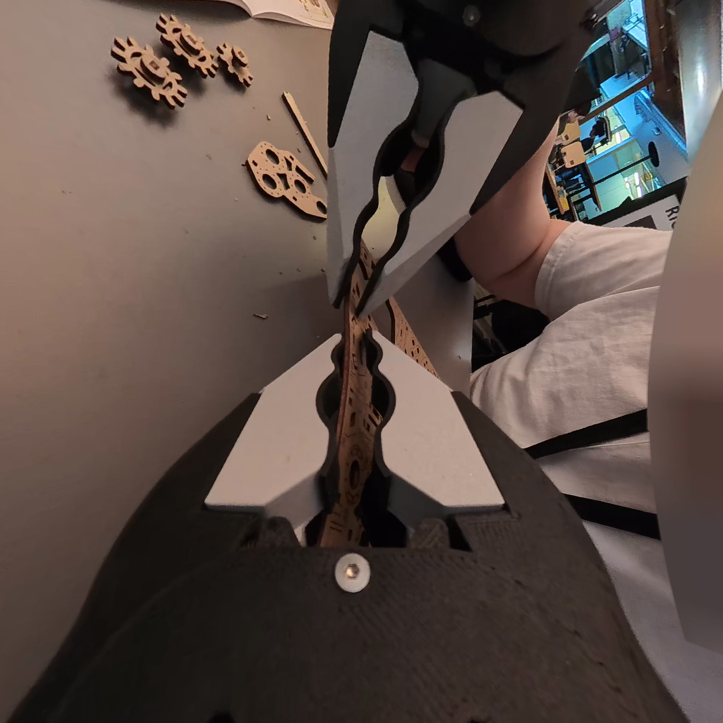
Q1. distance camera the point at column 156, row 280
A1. The camera is 5 in from the point at column 156, row 280.

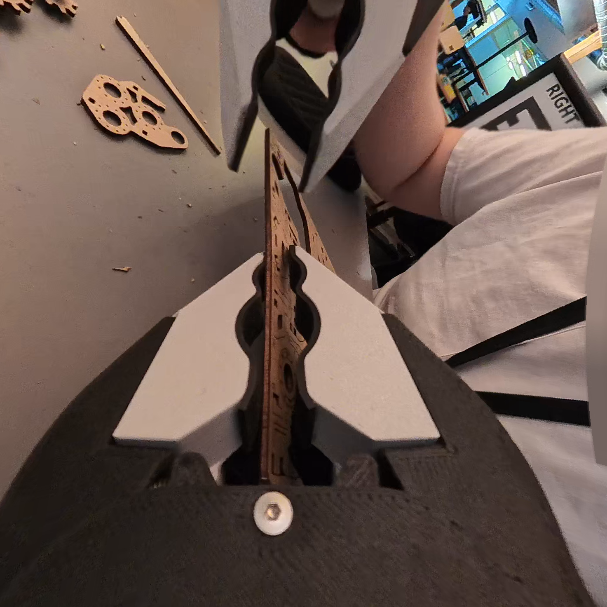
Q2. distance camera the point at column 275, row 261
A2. The camera is 5 in from the point at column 275, row 261.

